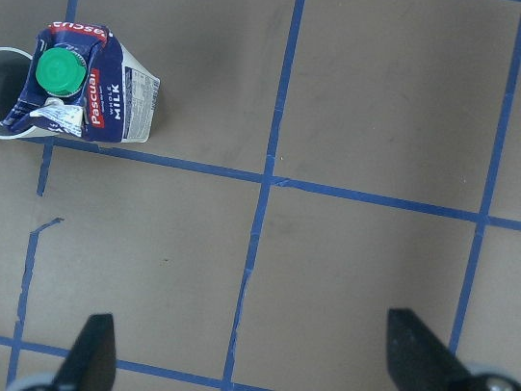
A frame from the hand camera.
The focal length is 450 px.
What would it take, sideways and vertically, for the arm to point at the milk at column 92, row 92? Use mm.
Answer:
99 mm to the left, then 87 mm up
how far is the milk at column 92, row 92 in front of gripper along the direction its pointing
Use mm.
Answer:
~169 mm
